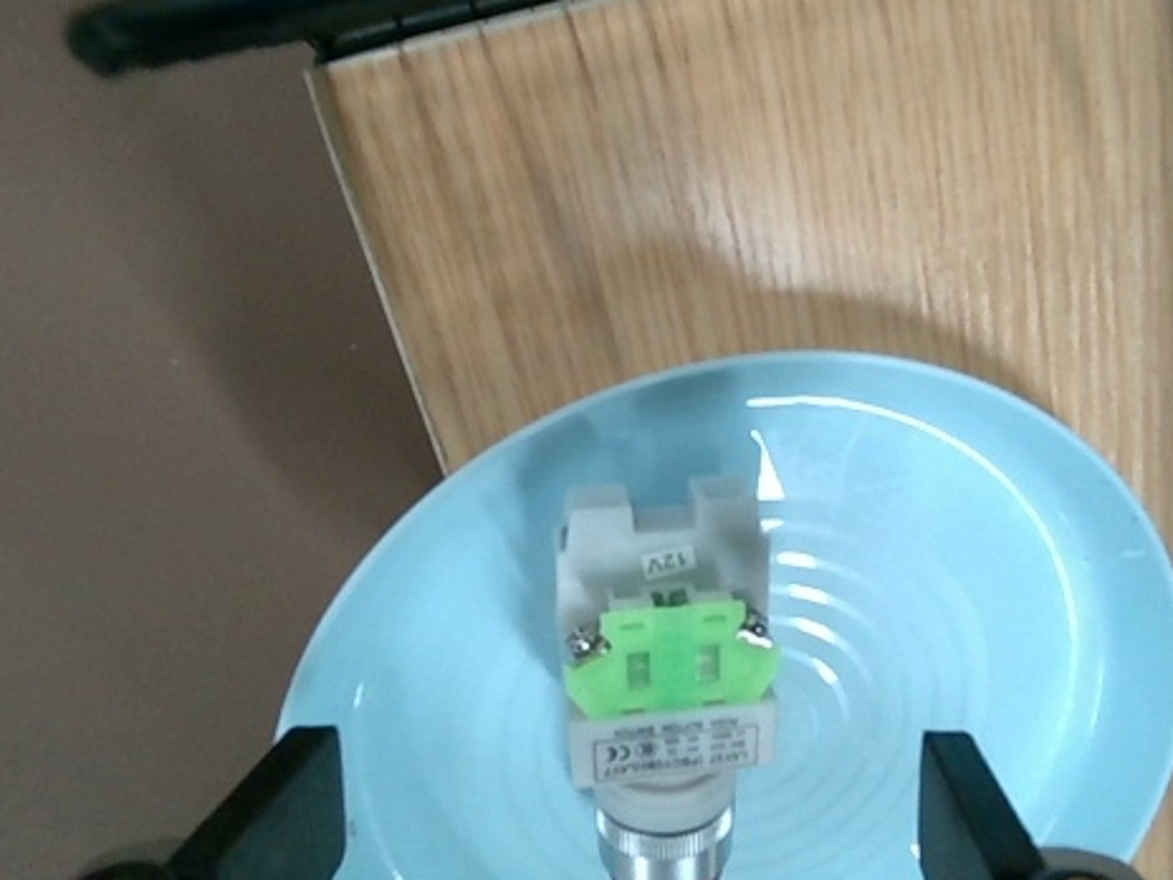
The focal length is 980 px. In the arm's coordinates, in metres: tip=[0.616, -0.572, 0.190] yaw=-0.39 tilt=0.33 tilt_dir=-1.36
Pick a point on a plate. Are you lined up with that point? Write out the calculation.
Plate: pixel (974, 580)
Going straight down, the gripper lands at: (625, 753)
Gap right in the image: about 0.079 m
Gap up in the image: about 0.009 m
Image right, in the arm's axes = (cos(yaw), sin(yaw)) = (cos(-0.39), sin(-0.39)) = (0.925, -0.380)
Image up, in the arm's axes = (-sin(yaw), cos(yaw)) = (0.380, 0.925)
Move = gap right * image right + gap up * image up = 0.079 * (0.925, -0.380) + 0.009 * (0.380, 0.925) = (0.076, -0.022) m
Goal = tip + move = (0.616, -0.572) + (0.076, -0.022) = (0.692, -0.594) m
Distance to move = sqrt(0.076^2 + (-0.022)^2) = 0.079 m
Lined up (within 0.02 m)? 0.079 >= 0.02, so no
